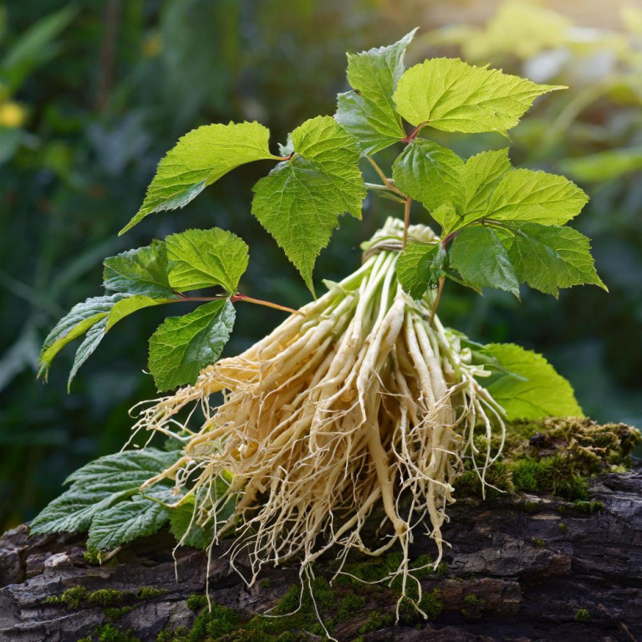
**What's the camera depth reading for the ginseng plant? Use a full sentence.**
The distance between the camera and the ginseng plant comes out to 23.1 inches.

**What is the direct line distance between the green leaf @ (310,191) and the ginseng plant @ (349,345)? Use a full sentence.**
The distance from the green leaf @ (310,191) to the ginseng plant @ (349,345) is 3.6 inches.

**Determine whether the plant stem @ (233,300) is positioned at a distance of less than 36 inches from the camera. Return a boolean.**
true

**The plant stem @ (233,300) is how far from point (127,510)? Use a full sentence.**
The vector from point (127,510) to the plant stem @ (233,300) has a length of 5.5 inches.

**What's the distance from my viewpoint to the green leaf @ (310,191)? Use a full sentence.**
From where the picture was taken, the green leaf @ (310,191) is about 21.9 inches away.

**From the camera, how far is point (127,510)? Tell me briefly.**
Point (127,510) has a depth from the camera of 24.1 inches.

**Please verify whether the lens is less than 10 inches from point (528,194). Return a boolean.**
false

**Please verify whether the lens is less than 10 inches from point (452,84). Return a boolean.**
false

